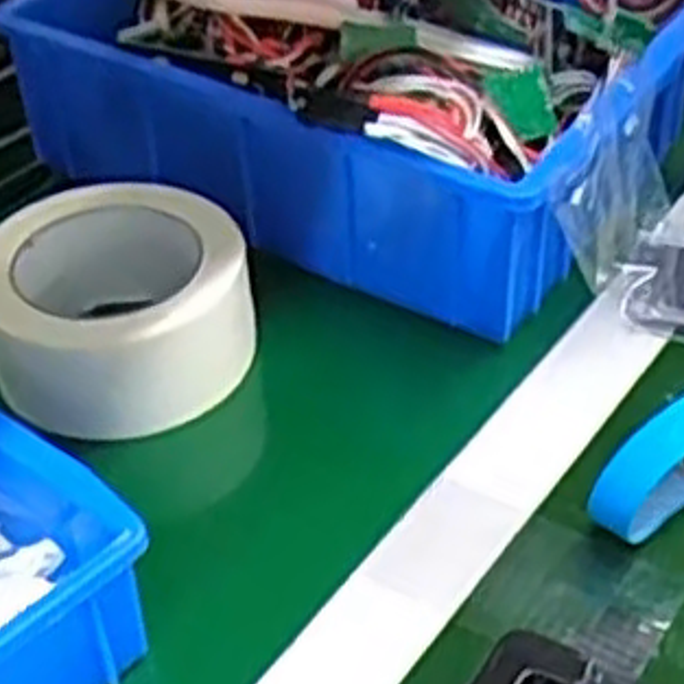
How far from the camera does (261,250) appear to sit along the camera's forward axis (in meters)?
0.618

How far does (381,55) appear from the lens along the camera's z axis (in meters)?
0.597

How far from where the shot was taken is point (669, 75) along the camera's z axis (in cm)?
60.1

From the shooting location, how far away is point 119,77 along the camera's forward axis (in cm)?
60.7

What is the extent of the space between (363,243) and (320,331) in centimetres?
4.4

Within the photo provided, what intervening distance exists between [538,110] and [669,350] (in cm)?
12.0

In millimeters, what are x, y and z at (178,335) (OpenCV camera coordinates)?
(-65, -2, 528)

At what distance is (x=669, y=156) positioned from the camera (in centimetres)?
69.8

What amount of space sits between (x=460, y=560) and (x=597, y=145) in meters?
0.179

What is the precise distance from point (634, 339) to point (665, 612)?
140mm

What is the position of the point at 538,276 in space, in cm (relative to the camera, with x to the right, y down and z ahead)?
(8.3, -2.7, 55.5)

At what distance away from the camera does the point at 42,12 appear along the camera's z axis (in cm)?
63.3

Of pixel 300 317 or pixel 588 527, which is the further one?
pixel 300 317

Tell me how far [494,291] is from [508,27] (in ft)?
0.467

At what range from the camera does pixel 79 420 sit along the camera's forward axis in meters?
0.536

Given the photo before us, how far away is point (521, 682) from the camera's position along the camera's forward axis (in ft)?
1.308

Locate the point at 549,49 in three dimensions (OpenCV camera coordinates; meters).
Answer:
(0.097, -0.135, 0.621)

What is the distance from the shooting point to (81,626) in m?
0.417

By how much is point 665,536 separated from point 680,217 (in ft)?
0.650
